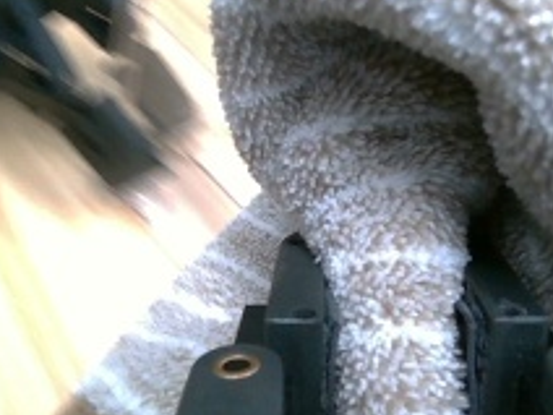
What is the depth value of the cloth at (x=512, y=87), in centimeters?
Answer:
6.9
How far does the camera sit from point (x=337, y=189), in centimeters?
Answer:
8.8
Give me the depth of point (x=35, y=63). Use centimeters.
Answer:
19.6
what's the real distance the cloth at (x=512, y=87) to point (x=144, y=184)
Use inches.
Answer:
7.7
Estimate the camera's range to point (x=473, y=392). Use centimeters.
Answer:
7.3
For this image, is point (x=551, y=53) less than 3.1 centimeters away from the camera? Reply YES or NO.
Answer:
NO.
